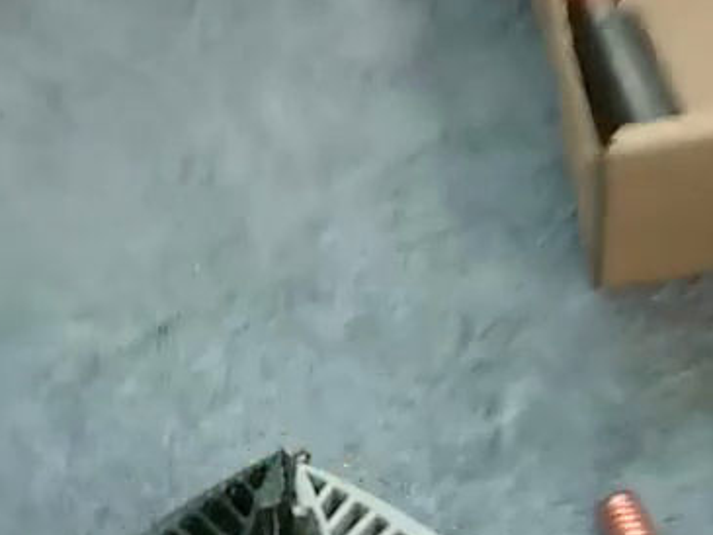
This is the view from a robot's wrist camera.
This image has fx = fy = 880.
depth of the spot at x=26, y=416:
8.6in
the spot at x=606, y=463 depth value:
7.0in
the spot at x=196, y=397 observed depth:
8.2in
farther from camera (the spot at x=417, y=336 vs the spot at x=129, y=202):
the spot at x=129, y=202
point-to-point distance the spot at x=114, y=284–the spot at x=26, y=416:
1.6in
